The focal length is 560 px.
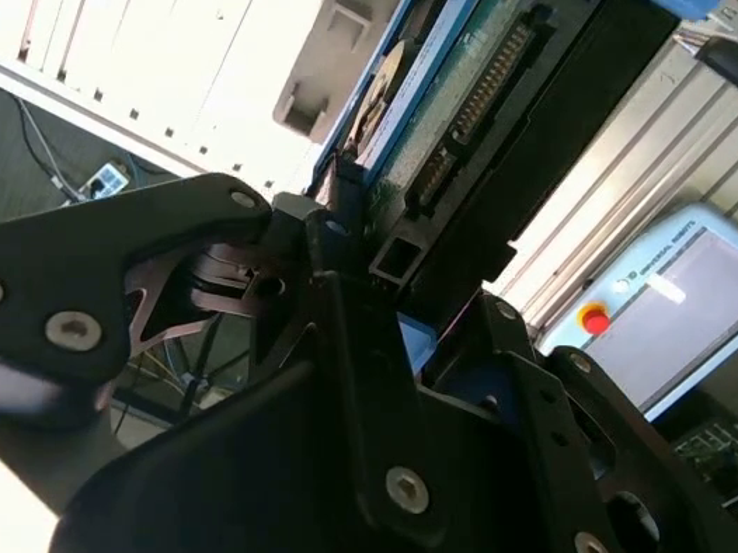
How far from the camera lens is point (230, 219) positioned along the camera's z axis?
106 mm

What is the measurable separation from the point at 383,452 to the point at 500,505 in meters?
0.024

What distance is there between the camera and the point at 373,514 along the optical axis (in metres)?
0.064

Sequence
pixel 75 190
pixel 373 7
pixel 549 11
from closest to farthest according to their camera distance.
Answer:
pixel 549 11
pixel 373 7
pixel 75 190

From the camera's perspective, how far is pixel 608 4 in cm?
9.5

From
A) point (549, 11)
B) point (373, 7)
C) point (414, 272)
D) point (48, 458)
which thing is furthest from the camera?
point (373, 7)

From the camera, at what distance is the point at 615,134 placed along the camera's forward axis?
1.958 feet

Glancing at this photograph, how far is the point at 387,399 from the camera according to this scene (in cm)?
8.1

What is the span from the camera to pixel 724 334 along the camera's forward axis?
70.4 centimetres

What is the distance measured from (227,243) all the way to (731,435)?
2.266 metres

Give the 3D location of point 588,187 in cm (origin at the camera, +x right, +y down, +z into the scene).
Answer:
(24.9, -10.1, 63.0)

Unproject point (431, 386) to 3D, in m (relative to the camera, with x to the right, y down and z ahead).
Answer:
(0.014, 0.025, 0.131)

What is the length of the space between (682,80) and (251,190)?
596 millimetres

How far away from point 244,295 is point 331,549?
62 millimetres

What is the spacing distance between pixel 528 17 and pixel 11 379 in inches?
3.90

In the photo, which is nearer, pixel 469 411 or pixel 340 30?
pixel 469 411

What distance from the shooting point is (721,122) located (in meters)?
0.592

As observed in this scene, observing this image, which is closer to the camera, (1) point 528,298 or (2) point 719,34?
(2) point 719,34

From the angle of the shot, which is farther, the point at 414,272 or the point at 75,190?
the point at 75,190

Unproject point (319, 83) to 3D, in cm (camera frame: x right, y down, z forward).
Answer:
(-5.0, -19.5, 55.2)

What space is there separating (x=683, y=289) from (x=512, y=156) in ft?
2.143

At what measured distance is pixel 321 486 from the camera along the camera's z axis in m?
0.072

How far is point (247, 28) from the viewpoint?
534mm
